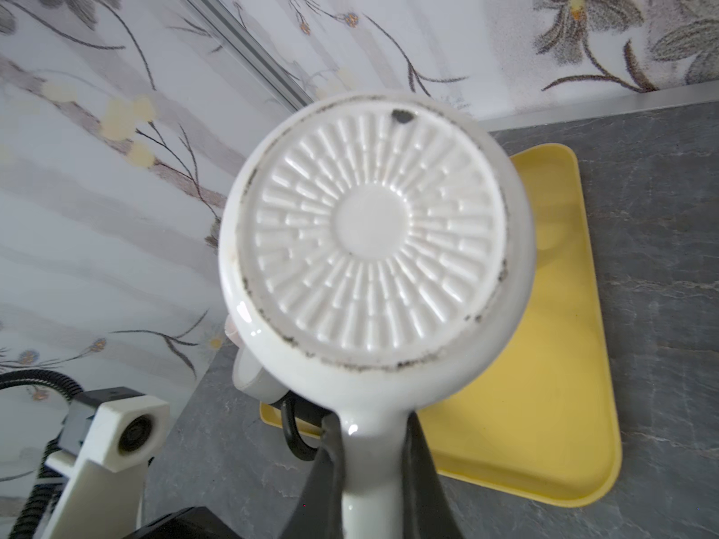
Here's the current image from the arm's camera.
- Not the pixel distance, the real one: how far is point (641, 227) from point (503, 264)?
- roughly 21.1 cm
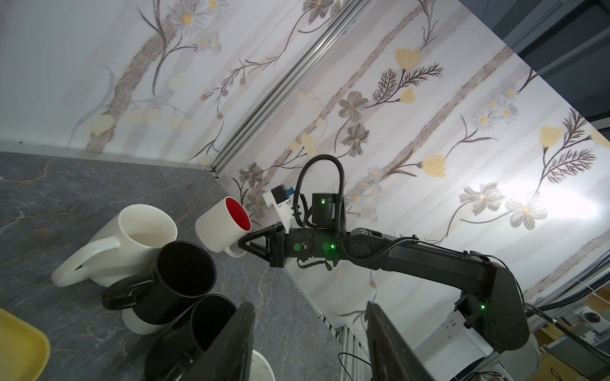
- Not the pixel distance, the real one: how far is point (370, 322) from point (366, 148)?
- roughly 69.1 cm
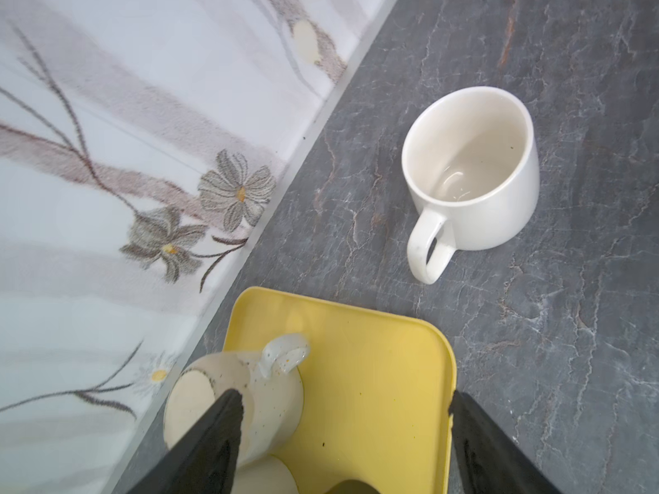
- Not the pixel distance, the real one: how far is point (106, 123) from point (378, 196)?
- roughly 27.6 cm
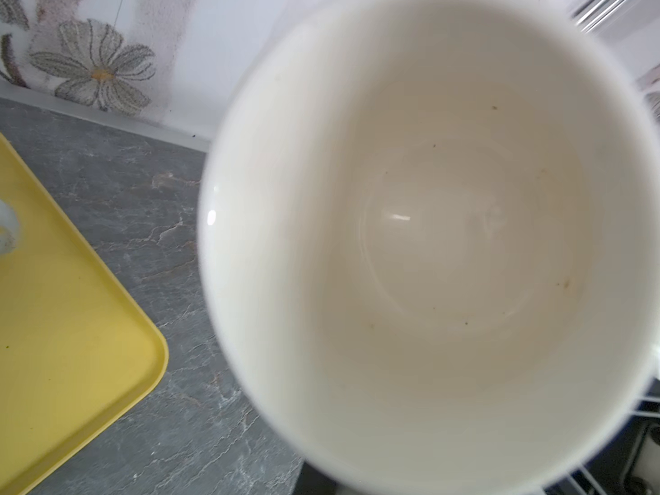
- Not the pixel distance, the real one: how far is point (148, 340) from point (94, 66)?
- roughly 29.4 cm
